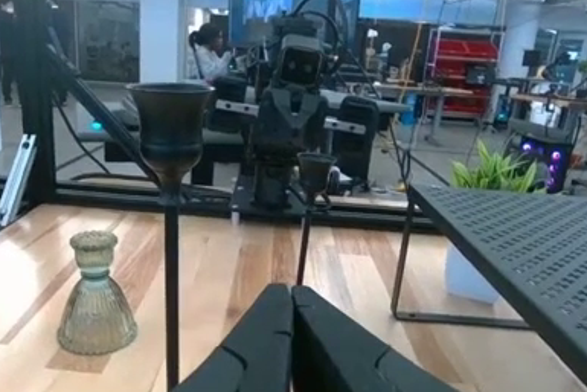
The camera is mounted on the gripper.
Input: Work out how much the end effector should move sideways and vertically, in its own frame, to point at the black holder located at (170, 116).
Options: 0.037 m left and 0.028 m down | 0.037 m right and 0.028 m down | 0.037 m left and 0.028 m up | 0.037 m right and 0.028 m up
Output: 0.037 m left and 0.028 m up
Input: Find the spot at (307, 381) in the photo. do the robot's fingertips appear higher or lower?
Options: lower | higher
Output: higher
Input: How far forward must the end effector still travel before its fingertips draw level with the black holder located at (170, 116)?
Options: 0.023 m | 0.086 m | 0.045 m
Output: 0.086 m
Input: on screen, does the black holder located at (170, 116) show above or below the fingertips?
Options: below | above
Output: above
